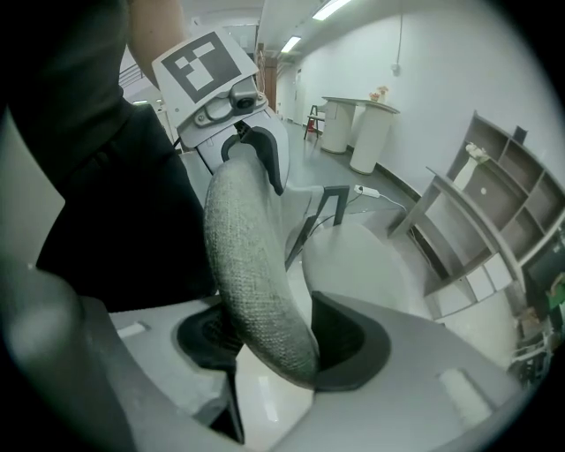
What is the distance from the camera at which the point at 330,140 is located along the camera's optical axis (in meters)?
1.724

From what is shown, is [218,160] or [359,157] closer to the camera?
[218,160]

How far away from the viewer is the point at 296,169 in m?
1.405

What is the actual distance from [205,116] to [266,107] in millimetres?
75

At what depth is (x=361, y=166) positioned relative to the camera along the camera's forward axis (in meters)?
1.328

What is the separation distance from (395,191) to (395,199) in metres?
0.212

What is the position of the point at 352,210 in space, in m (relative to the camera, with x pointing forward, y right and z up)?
(0.914, 0.511, 0.114)

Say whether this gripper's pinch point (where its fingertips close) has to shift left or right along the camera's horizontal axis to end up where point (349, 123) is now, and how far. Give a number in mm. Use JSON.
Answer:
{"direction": "right", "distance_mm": 946}

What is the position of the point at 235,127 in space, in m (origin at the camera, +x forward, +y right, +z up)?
(0.146, -0.063, 0.130)

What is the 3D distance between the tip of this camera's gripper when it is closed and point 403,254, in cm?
143.5

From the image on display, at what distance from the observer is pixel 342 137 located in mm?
1653

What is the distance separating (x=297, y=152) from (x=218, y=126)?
1.941 m

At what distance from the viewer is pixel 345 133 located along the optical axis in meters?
1.621

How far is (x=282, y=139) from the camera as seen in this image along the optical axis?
0.158m

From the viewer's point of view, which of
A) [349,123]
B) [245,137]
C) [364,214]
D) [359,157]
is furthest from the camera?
[349,123]

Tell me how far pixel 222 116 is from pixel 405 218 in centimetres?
135.7

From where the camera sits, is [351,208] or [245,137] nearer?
[245,137]

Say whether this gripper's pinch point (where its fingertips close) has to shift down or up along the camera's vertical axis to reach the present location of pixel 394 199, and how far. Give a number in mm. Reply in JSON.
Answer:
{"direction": "up", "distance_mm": 306}

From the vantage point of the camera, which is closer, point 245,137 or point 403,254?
point 245,137

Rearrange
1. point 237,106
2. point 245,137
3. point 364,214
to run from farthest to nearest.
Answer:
point 364,214, point 245,137, point 237,106

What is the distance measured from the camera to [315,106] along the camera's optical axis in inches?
75.62

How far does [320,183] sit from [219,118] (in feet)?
3.969

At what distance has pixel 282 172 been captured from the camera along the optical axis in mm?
177

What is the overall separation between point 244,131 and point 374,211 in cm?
109.1

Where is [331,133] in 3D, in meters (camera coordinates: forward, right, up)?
(1.650, 0.700, 1.347)

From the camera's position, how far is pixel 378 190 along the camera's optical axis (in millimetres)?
1152

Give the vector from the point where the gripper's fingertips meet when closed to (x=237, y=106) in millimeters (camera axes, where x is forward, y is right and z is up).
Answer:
(7, -44, 186)
